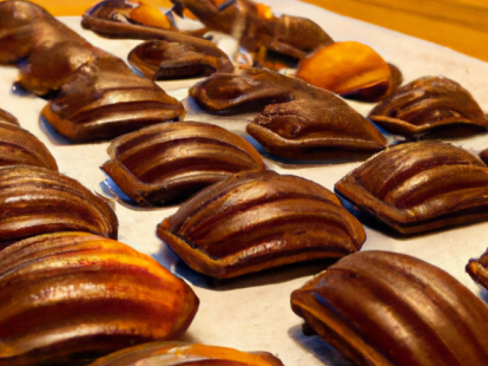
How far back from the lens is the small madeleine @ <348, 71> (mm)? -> about 622 mm
